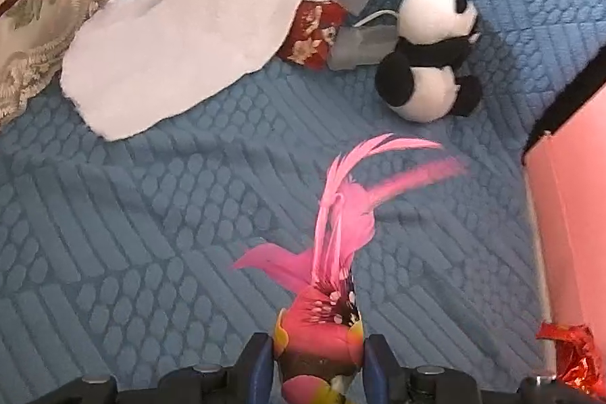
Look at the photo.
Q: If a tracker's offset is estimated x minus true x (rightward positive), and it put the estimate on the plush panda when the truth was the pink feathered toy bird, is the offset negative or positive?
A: positive
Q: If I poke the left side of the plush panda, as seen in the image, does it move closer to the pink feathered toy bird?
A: no
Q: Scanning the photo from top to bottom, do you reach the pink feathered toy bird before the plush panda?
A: no
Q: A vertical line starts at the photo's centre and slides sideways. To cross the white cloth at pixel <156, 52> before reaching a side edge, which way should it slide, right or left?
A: left
